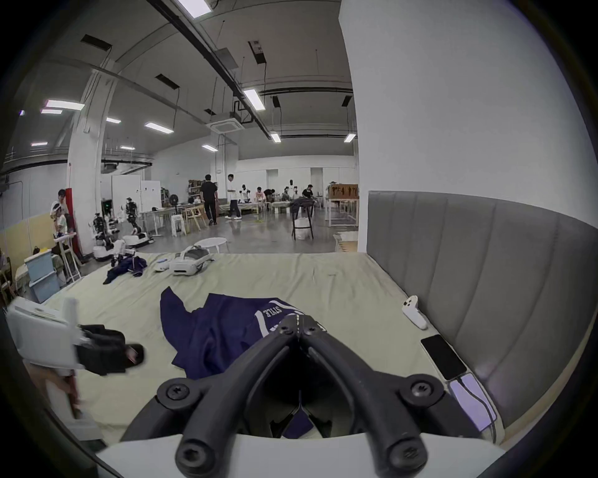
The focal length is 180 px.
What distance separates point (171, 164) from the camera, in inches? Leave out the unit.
257.1
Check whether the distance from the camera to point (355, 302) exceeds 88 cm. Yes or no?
No
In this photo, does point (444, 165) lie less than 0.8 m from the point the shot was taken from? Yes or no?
Yes
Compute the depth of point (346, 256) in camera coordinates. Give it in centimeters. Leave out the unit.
102.4
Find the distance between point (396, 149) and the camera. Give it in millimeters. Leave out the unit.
689
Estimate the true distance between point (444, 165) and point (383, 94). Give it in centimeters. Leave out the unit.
65.8
